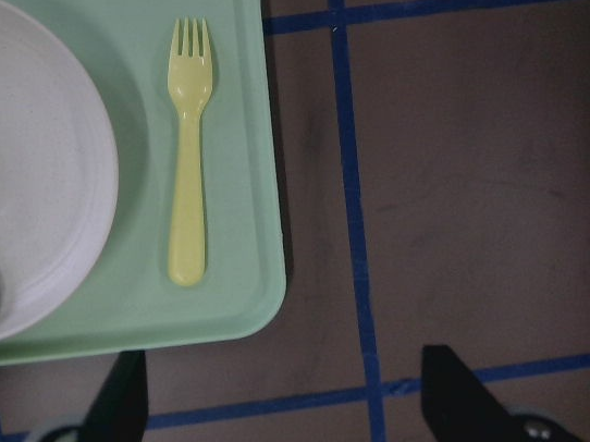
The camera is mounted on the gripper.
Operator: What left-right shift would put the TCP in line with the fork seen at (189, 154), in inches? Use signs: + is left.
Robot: 1.8
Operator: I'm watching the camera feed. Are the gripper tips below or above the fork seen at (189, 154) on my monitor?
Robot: below
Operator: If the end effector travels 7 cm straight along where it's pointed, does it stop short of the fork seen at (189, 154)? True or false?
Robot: true
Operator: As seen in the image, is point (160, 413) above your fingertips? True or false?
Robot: false
